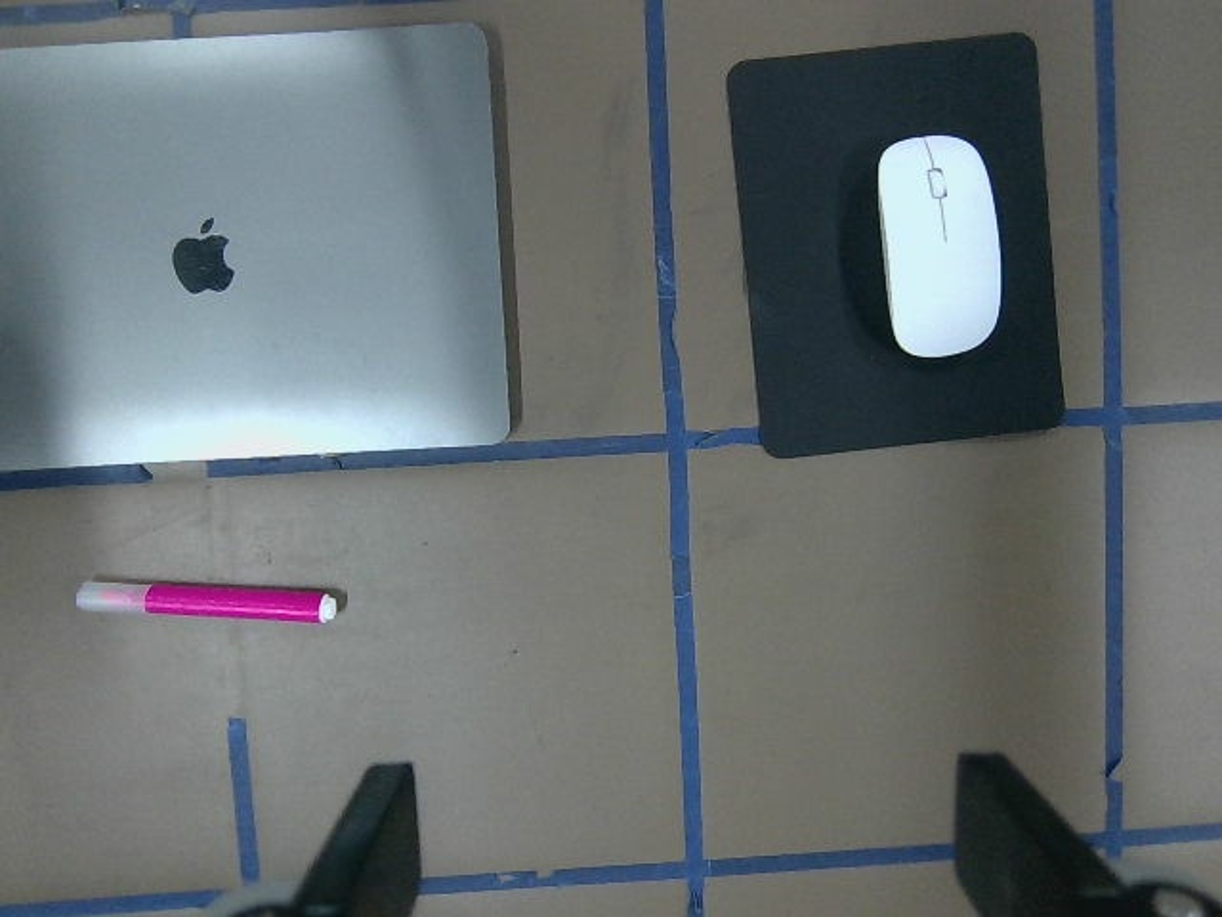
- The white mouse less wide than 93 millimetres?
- yes
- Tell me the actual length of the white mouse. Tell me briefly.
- In the real world, the longest dimension of the white mouse is about 109 millimetres.
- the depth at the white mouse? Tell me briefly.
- The camera is separated from the white mouse by 438 millimetres.
